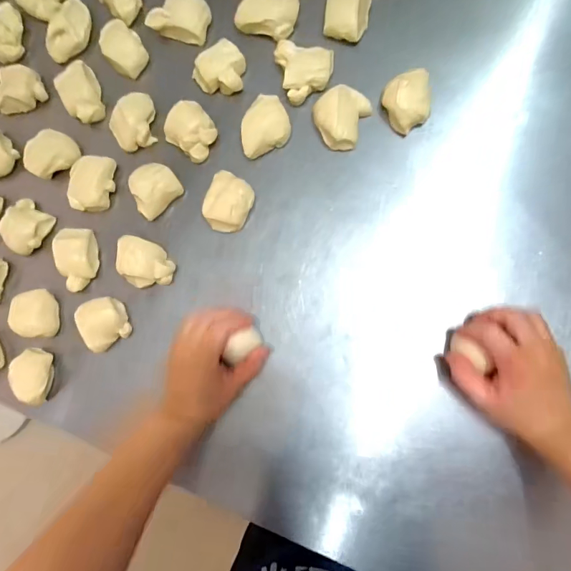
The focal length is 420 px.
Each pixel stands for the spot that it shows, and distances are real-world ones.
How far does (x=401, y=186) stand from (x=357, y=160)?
61 millimetres

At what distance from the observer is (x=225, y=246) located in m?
0.52

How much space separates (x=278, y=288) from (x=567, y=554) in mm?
431

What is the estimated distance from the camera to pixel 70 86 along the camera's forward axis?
21.17 inches

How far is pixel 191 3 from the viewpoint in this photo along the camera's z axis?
52.9 centimetres

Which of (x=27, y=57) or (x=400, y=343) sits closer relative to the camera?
(x=400, y=343)

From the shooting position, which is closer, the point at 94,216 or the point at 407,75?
the point at 407,75

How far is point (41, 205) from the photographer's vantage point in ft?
1.81

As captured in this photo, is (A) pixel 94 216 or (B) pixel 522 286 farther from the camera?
(A) pixel 94 216

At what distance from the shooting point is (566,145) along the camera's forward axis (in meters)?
0.50

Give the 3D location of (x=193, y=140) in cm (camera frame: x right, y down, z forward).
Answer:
(-11.1, -17.6, 50.9)

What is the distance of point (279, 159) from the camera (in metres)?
0.52

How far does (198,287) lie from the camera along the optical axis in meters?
0.51

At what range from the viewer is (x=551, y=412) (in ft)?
1.30

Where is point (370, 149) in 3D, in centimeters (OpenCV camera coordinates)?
(10.2, -16.3, 51.3)

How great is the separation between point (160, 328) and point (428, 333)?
1.030 feet

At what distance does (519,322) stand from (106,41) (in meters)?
0.58

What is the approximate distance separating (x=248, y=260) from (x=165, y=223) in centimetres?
12.2

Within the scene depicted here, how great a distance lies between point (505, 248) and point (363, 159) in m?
0.19

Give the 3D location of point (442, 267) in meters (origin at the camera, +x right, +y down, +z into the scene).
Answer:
(0.180, -0.021, 0.495)

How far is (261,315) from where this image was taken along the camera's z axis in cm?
50.4
